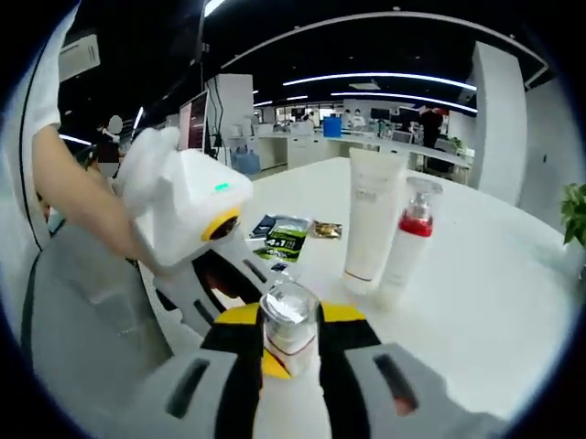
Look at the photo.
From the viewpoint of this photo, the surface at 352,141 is 2.39 m away.
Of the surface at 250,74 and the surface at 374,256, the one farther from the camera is the surface at 250,74.
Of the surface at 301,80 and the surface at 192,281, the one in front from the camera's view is the surface at 192,281.
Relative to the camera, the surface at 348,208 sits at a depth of 0.48 m.
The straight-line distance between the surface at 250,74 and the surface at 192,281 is 5.33 m.
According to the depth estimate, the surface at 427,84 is 3.08 m from the camera.
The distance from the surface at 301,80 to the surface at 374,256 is 5.62 m.
